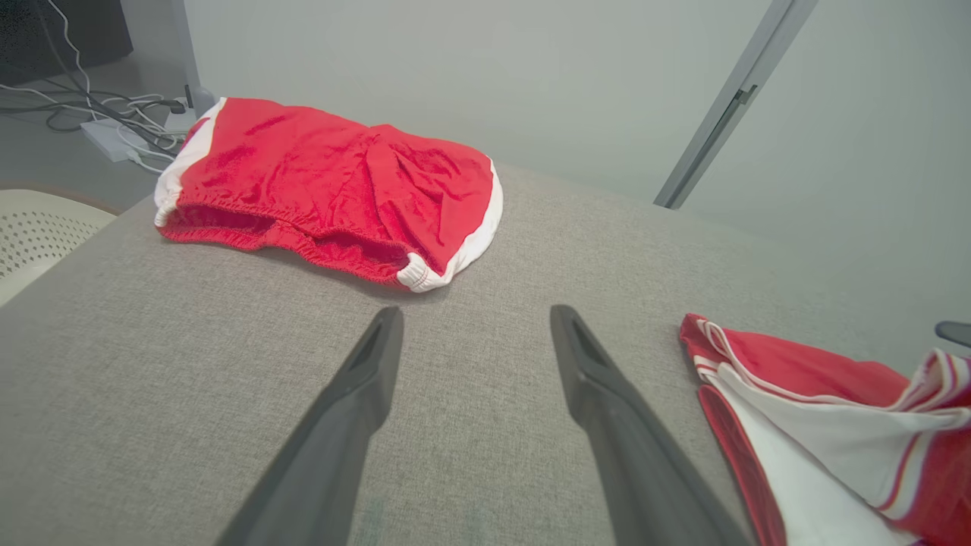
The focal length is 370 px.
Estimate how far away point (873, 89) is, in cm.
59.6
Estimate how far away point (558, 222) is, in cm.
36.9
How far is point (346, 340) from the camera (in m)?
0.224
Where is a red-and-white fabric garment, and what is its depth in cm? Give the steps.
Pixel: (375, 198)
Edge pixels: (174, 159), (496, 228)
Size in the image = √((496 − 174)² + (228 − 159)²) = 329 px
Real size ≈ 27.3 cm
Distance from the camera = focal length × real size / size in the image = 370 × 27.3 / 329 = 30.7 cm
